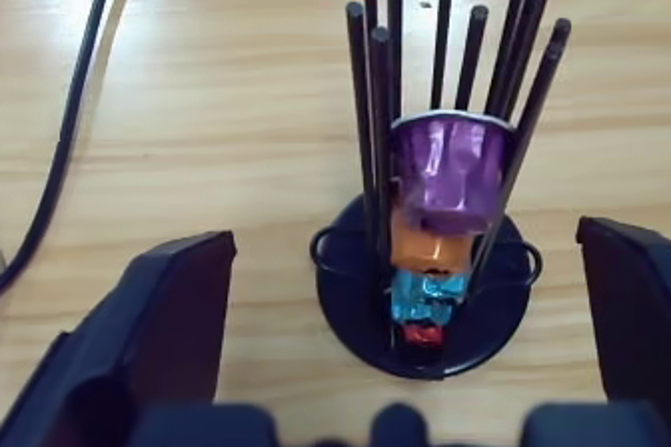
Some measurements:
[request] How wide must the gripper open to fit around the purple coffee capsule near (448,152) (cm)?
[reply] Approximately 2.7 cm.
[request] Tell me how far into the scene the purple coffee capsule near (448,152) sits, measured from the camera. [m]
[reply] Approximately 0.146 m.
